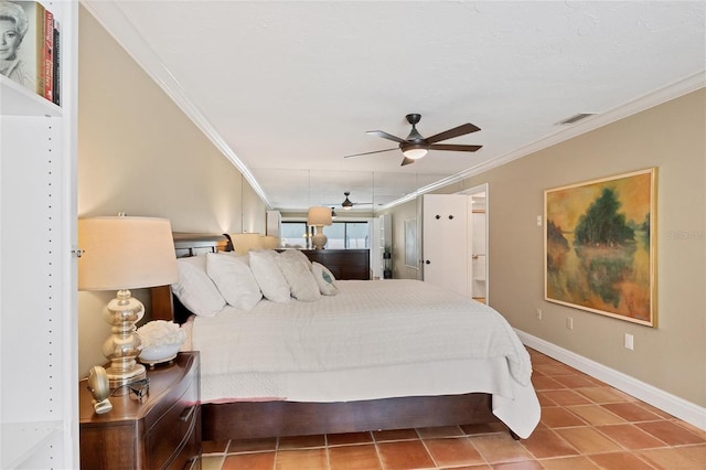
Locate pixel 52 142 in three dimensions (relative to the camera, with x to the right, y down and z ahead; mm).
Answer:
(-721, -221, 825)

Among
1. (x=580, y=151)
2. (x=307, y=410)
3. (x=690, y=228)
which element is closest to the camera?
(x=307, y=410)

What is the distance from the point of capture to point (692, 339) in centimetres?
249

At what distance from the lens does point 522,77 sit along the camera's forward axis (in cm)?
243

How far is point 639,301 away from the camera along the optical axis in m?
2.85

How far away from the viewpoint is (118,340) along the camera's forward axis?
134cm

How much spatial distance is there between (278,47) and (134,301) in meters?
1.58

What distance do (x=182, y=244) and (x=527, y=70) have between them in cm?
267

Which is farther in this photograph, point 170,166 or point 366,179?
point 366,179

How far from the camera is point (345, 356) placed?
2.09m

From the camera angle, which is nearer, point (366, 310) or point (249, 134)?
point (366, 310)

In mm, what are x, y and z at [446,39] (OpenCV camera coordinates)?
(525, -1103, 1937)

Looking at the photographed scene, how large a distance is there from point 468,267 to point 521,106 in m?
3.34

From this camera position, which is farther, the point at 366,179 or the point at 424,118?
the point at 366,179

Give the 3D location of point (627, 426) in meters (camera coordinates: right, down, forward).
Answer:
(1.95, 1.36, 2.45)

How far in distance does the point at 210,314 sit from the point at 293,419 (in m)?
0.82

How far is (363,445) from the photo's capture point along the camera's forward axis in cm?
221

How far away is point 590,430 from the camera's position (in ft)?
7.82

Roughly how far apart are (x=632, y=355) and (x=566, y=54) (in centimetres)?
253

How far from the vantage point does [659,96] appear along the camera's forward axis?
267 cm

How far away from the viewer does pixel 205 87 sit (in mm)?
2549

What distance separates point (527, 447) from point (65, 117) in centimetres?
279

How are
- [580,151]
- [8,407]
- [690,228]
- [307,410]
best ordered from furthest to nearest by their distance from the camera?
1. [580,151]
2. [690,228]
3. [307,410]
4. [8,407]
